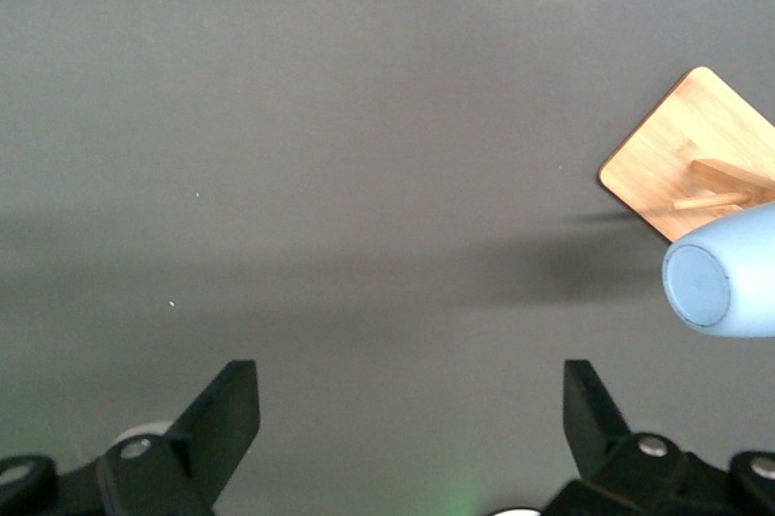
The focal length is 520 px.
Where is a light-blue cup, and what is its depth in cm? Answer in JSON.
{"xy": [771, 270], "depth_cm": 25.8}
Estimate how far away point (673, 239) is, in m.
0.578
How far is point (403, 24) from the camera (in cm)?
56.6
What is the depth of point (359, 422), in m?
0.669
